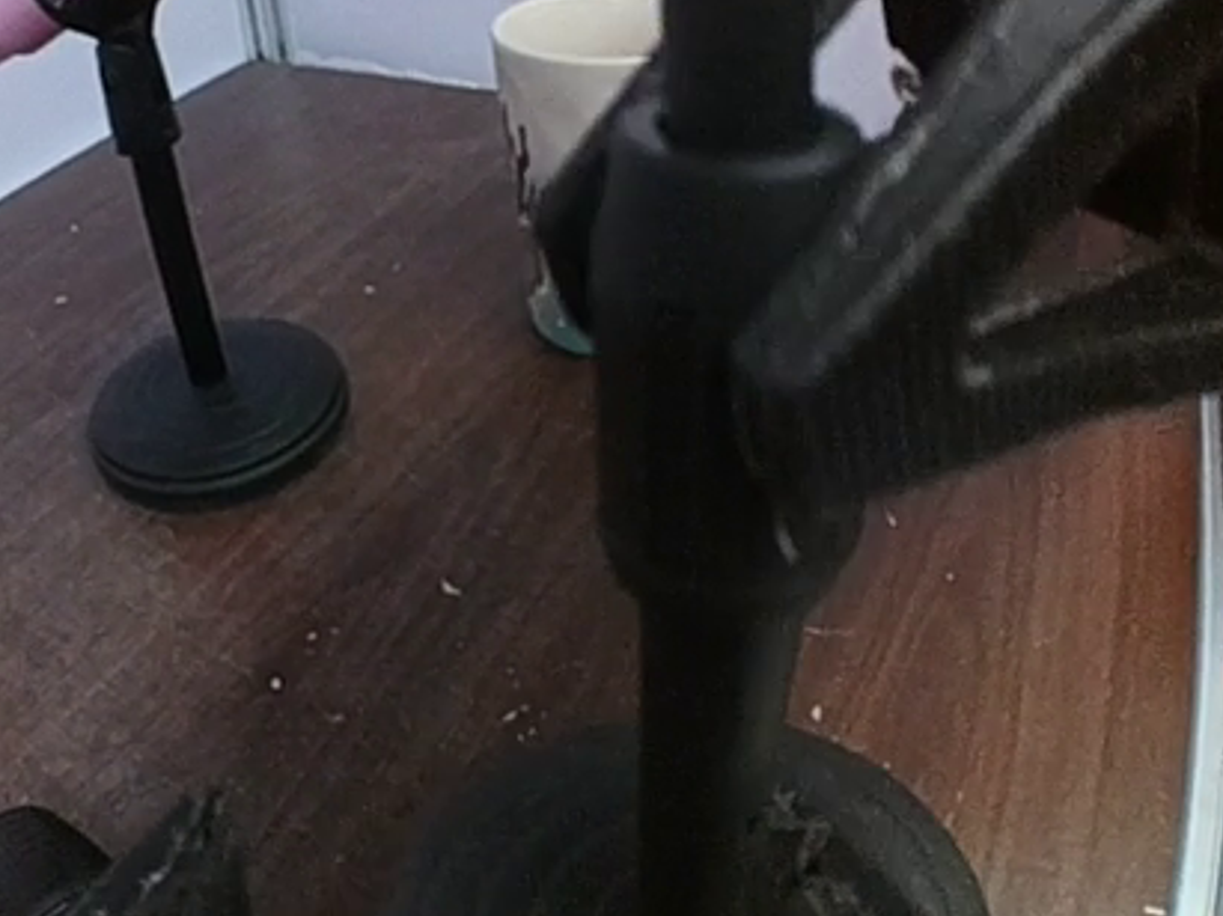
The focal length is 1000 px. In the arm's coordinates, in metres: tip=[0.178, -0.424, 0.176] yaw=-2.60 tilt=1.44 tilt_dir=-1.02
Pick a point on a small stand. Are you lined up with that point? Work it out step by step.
Small stand: at (215, 411)
Spot straight below the gripper: below the image
Gap right in the image: about -0.119 m
Gap up in the image: about 0.258 m
Image right, in the arm's axes = (cos(yaw), sin(yaw)) = (cos(-2.60), sin(-2.60)) = (-0.857, -0.516)
Image up, in the arm's axes = (-sin(yaw), cos(yaw)) = (0.516, -0.857)
Move = gap right * image right + gap up * image up = -0.119 * (-0.857, -0.516) + 0.258 * (0.516, -0.857) = (0.235, -0.160) m
Goal = tip + move = (0.178, -0.424) + (0.235, -0.160) = (0.413, -0.584) m
Distance to move = sqrt(0.235^2 + (-0.160)^2) = 0.284 m
Lined up (within 0.02 m)? 0.284 >= 0.02, so no
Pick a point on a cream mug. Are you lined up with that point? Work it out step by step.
Cream mug: at (554, 105)
Spot straight below the gripper: below the image
Gap right in the image: about 0.021 m
Gap up in the image: about 0.298 m
Image right, in the arm's axes = (cos(yaw), sin(yaw)) = (cos(-2.60), sin(-2.60)) = (-0.857, -0.516)
Image up, in the arm's axes = (-sin(yaw), cos(yaw)) = (0.516, -0.857)
Move = gap right * image right + gap up * image up = 0.021 * (-0.857, -0.516) + 0.298 * (0.516, -0.857) = (0.136, -0.266) m
Goal = tip + move = (0.178, -0.424) + (0.136, -0.266) = (0.314, -0.690) m
Distance to move = sqrt(0.136^2 + (-0.266)^2) = 0.299 m
Lined up (within 0.02 m)? 0.299 >= 0.02, so no
